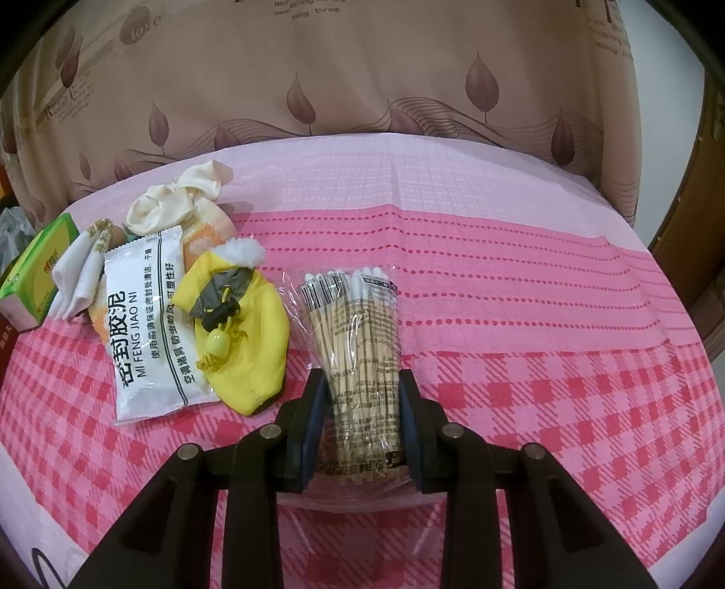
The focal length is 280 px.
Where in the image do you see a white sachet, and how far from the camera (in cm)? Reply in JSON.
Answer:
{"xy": [150, 326], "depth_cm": 11.5}

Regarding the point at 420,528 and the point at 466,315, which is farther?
the point at 466,315

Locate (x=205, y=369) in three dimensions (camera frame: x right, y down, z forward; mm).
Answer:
(-71, 28, 110)

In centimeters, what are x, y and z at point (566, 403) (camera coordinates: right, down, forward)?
(10.5, 4.9, 11.0)

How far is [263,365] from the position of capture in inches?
4.48

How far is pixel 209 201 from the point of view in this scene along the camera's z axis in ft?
0.557

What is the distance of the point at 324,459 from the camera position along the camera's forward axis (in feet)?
0.314

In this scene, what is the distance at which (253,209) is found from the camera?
22.8cm

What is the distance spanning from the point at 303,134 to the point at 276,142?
0.044 metres

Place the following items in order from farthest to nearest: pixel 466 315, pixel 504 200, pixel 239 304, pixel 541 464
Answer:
pixel 504 200 → pixel 466 315 → pixel 239 304 → pixel 541 464

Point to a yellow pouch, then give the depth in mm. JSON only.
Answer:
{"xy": [254, 335], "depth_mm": 117}

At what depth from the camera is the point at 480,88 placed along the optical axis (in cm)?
27.3

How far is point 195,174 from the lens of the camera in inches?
6.64

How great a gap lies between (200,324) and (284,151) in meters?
0.288

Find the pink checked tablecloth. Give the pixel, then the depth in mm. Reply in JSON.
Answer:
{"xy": [566, 385], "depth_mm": 116}

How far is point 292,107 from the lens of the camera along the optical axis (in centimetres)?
31.1

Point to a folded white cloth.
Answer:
(75,276)

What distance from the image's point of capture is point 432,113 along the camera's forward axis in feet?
1.029

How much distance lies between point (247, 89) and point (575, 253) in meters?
0.453

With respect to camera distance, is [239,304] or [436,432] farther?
[239,304]

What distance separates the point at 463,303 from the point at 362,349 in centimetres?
7.6
